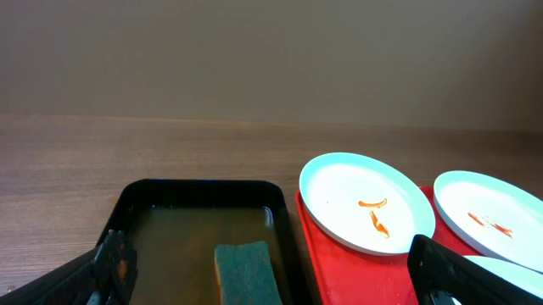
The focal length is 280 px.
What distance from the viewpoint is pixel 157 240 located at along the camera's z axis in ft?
0.988

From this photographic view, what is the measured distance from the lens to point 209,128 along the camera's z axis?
56.5 centimetres

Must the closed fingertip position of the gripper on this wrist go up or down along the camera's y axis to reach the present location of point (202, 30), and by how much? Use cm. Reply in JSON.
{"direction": "up", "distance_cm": 26.5}

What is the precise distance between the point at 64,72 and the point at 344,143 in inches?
21.83

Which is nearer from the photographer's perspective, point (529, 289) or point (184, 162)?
point (529, 289)

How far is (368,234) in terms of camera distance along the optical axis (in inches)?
13.48

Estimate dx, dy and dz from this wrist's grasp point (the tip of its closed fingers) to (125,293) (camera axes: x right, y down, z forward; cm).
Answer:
(-4.8, 1.3, -0.5)

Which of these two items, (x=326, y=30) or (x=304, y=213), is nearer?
(x=304, y=213)

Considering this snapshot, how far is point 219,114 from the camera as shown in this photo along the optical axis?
60.1 centimetres

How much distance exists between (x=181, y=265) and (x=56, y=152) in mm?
305

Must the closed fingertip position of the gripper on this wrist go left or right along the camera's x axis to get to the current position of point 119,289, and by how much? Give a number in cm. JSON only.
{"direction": "left", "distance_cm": 4.8}

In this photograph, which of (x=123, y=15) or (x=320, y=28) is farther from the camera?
(x=320, y=28)

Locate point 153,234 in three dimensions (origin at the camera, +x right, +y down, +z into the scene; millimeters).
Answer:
(-133, 91, 307)

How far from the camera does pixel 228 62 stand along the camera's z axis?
553mm

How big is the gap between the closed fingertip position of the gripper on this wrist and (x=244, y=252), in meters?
0.184

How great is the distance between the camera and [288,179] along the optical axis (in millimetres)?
441

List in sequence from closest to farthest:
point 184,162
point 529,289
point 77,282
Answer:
point 77,282 < point 529,289 < point 184,162

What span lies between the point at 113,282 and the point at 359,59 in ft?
2.066

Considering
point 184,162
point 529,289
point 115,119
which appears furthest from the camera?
point 115,119

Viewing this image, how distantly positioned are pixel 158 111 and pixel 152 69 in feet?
0.285

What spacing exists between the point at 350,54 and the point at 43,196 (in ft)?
1.938

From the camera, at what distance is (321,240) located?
331mm

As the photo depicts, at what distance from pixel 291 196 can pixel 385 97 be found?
0.418 meters

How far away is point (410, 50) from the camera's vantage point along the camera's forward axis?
0.625m

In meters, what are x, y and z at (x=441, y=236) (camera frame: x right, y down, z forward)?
(0.221, 0.110, 0.358)

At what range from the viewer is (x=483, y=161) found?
0.596 m

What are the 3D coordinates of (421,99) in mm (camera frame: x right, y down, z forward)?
(378, -137, 697)
